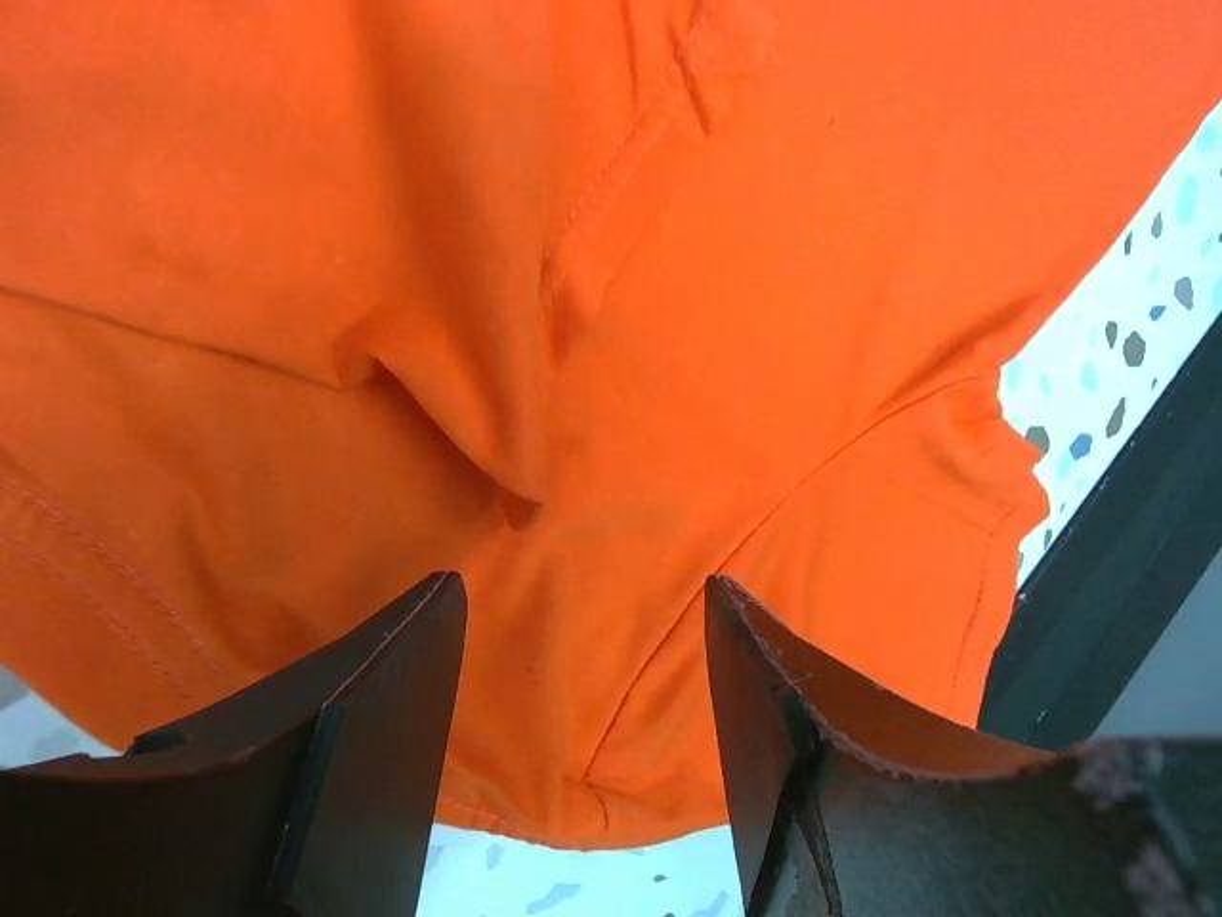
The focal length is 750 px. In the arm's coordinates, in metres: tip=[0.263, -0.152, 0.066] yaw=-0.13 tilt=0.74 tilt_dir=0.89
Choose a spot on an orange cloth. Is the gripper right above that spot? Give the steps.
Orange cloth: at (587, 306)
Spot straight below the gripper: (497, 512)
Gap right in the image ≈ 0.027 m
Gap up in the image ≈ 0.054 m
Image right, in the arm's axes = (cos(yaw), sin(yaw)) = (cos(-0.13), sin(-0.13)) = (0.992, -0.130)
Image up, in the arm's axes = (-sin(yaw), cos(yaw)) = (0.130, 0.992)
Move = gap right × image right + gap up × image up = 0.027 × (0.992, -0.130) + 0.054 × (0.130, 0.992) = (0.034, 0.050) m
Goal = tip + move = (0.263, -0.152) + (0.034, 0.050) = (0.297, -0.102) m
Length of the move = √(0.034² + 0.050²) = 0.060 m
Lined up (within 0.02 m)? 0.060 ≥ 0.02, so no
